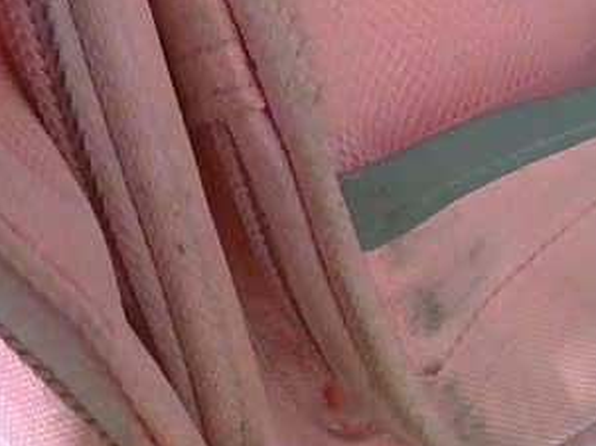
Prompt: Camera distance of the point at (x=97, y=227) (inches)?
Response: 3 in

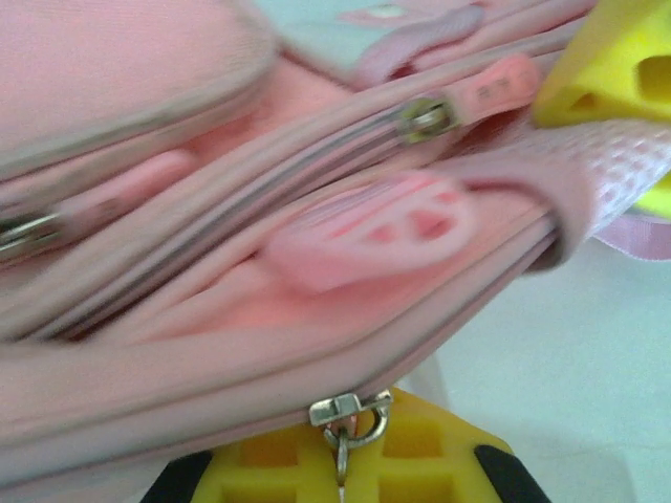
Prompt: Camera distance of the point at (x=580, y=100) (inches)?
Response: 3 in

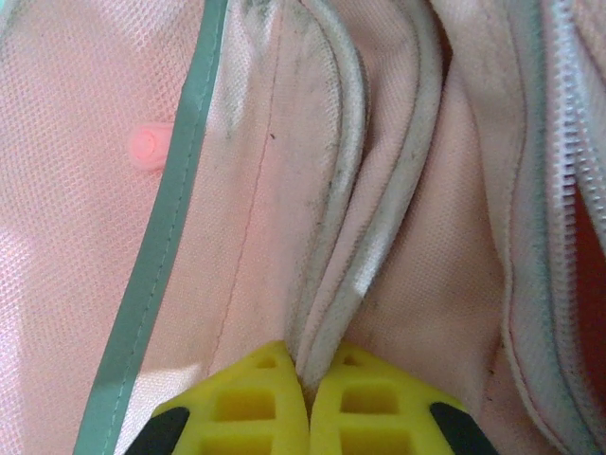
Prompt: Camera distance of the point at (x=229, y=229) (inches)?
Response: 4 in

